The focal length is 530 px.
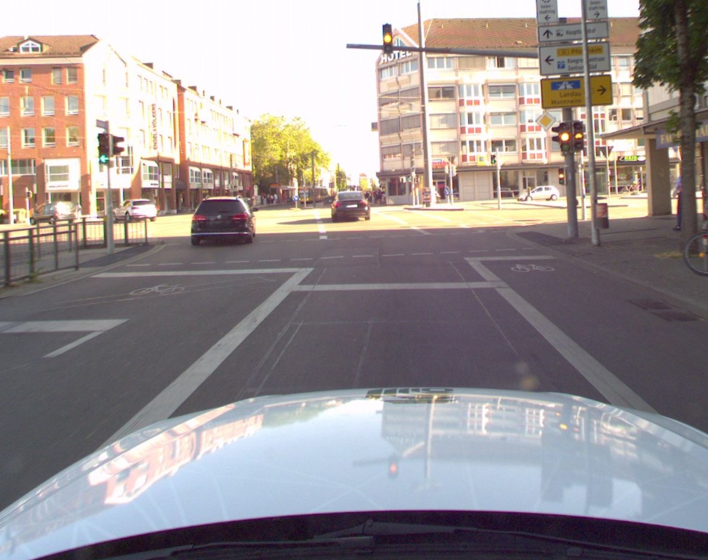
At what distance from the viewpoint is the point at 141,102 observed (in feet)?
201

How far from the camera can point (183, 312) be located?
6879 mm

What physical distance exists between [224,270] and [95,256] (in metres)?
5.04

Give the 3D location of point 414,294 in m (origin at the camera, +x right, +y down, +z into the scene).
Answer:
(0.87, 0.18, 7.48)

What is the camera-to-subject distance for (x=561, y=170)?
5653cm

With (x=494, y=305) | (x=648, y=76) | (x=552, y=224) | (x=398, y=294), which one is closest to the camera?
(x=494, y=305)

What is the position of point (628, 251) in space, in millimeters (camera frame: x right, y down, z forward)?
(5530, -548, 10324)

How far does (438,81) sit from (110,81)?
35412 mm

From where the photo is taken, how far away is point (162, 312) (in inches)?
276

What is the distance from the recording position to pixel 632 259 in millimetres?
9535

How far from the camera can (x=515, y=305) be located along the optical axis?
6.65m

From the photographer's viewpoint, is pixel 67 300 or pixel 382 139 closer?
pixel 67 300

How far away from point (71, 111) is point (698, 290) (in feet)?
212

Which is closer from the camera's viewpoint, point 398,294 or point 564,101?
point 398,294

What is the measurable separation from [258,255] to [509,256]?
19.0 ft

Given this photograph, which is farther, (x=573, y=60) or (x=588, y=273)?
(x=573, y=60)

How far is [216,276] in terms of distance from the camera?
32.2 ft

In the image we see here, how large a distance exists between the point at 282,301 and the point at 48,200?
2345 inches

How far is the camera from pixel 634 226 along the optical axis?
1504cm

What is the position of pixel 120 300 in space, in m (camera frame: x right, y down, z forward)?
(-3.15, 0.22, 7.83)

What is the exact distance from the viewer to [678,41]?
874 centimetres

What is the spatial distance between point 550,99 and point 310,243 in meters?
7.95

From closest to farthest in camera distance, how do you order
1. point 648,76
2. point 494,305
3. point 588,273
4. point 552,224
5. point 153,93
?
point 494,305 < point 588,273 < point 648,76 < point 552,224 < point 153,93
